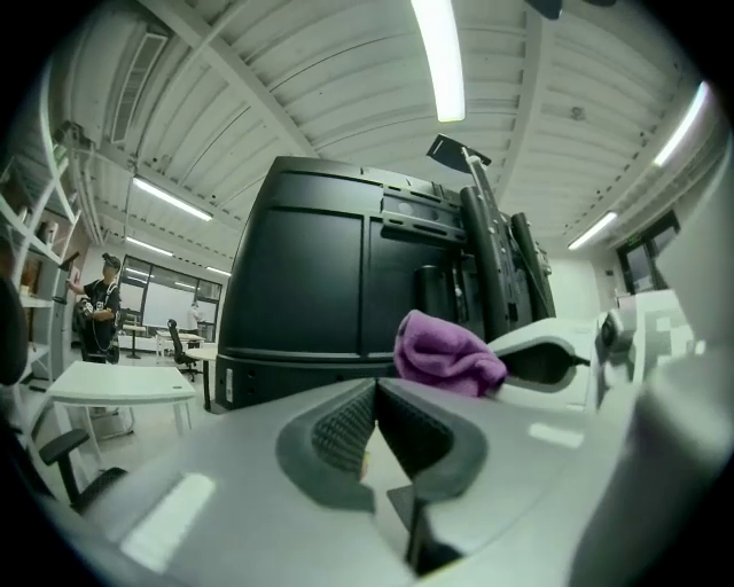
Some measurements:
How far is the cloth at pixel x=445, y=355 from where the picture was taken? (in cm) 12.5 cm
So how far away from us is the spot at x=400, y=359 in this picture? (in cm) 13.9 cm
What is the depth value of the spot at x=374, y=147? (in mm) 1432 mm
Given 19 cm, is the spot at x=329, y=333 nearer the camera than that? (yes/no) no
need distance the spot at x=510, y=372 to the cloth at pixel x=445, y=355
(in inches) 3.1 in
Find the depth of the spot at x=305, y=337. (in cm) 30.2 cm
